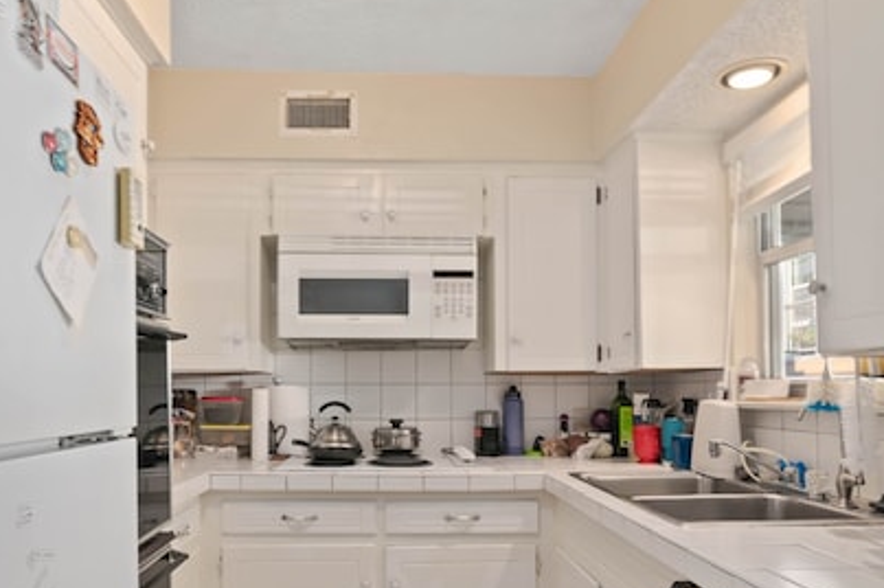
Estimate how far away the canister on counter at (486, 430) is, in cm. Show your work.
Edges: (488, 409), (488, 456)
True span ≈ 20.7 cm
Span in the image = 456 - 409 = 47 px
Focal length ≈ 640 px
Depth = focal length × true span / span in the image = 640 × 20.7 / 47 = 281.9 cm
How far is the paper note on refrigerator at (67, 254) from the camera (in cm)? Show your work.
Edges: (68, 199), (74, 325)
True span ≈ 16.0 cm
Span in the image = √((74 - 68)² + (325 - 199)²) = 126 px
Depth = focal length × true span / span in the image = 640 × 16.0 / 126 = 81.3 cm
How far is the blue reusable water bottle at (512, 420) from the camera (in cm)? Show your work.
Edges: (512, 383), (514, 455)
True span ≈ 32.0 cm
Span in the image = √((514 - 512)² + (455 - 383)²) = 72 px
Depth = focal length × true span / span in the image = 640 × 32.0 / 72 = 284.4 cm
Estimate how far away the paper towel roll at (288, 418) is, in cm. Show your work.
Edges: (289, 383), (291, 453)
True span ≈ 29.5 cm
Span in the image = √((291 - 289)² + (453 - 383)²) = 70 px
Depth = focal length × true span / span in the image = 640 × 29.5 / 70 = 269.7 cm
